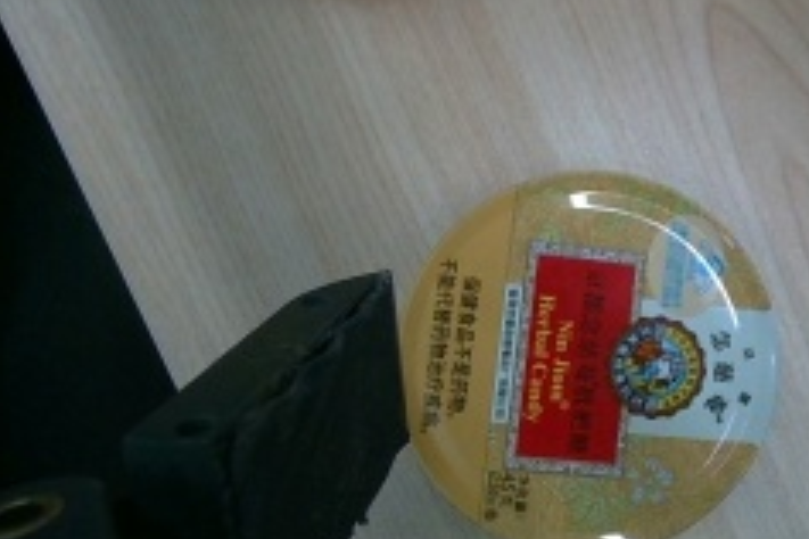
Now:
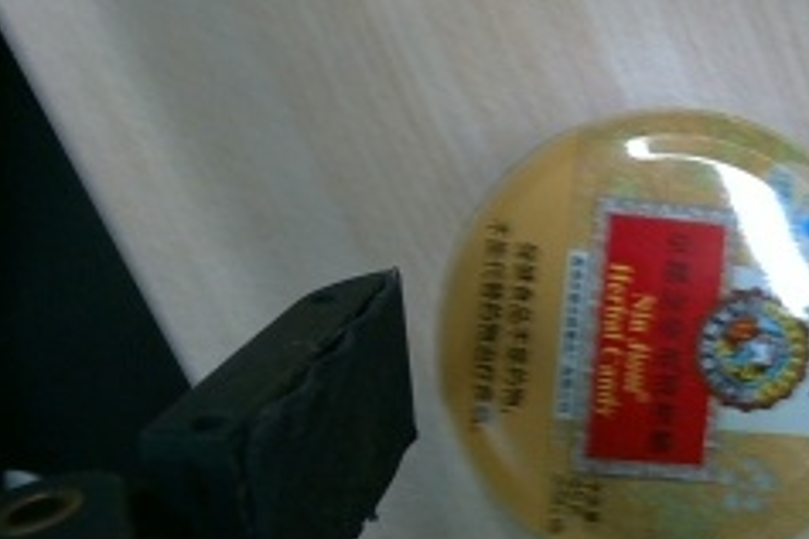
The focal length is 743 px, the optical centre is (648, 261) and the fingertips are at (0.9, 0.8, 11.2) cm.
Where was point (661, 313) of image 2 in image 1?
[581, 335]
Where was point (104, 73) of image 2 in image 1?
[121, 135]
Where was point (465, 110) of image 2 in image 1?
[425, 170]
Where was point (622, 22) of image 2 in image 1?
[559, 99]
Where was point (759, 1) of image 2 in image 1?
[673, 85]
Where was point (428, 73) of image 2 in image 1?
[395, 139]
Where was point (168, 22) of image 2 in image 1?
[179, 94]
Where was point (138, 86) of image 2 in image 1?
[150, 146]
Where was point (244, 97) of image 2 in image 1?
[239, 156]
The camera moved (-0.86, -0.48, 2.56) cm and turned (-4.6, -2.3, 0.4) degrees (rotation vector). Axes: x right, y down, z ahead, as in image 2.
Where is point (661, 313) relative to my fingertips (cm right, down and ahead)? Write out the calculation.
Match in image 1: (581, 335)
Lens distortion: small
Corrected for the turn = (581, 335) rotated by (4.6, 2.3, -0.4) degrees = (612, 275)
Shift in x = 612 − 661 = -49 px
Pixels from centre = 612 − 648 = -36 px
Depth = (focal length × move right − pixels from centre × move ahead) / shift = (743 × (-0.86) − (-36) × 2.56) / (-49) = (-638.98 − (-92.16)) / (-49) = -546.82 / (-49) = 11.2 cm
Right of the camera = (x − centre x) × depth / focal length = (661 − 648) × 11.2 / 743 = 0.2 cm
Down from the camera = (y − centre y) × depth / focal length = (313 − 261) × 11.2 / 743 = 0.8 cm
Offset = (right, down, depth) − fingertips = (0.2, 0.8, 11.2) − (0.9, 0.8, 11.2) = (-0.7, 0.0, 0.0) cm
Would the fingertips close on that exact spot? yes
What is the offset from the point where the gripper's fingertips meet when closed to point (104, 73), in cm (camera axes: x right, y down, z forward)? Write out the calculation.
Match in image 1: (121, 135)
Lens distortion: small
Corrected for the turn = (121, 135) rotated by (4.6, 2.3, -0.4) degrees = (155, 81)
Shift in x = 155 − 104 = 51 px
Pixels from centre = 155 − 648 = -493 px
Depth = (focal length × move right − pixels from centre × move ahead) / shift = (743 × (-0.86) − (-493) × 2.56) / 51 = (-638.98 − (-1262.08)) / 51 = 623.1 / 51 = 12.2 cm
Right of the camera = (x − centre x) × depth / focal length = (104 − 648) × 12.2 / 743 = -8.9 cm
Down from the camera = (y − centre y) × depth / focal length = (73 − 261) × 12.2 / 743 = -3.1 cm
Offset = (right, down, depth) − fingertips = (-8.9, -3.1, 12.2) − (0.9, 0.8, 11.2) = (-9.8, -3.9, 1.0) cm
Would the fingertips close on that exact spot? no
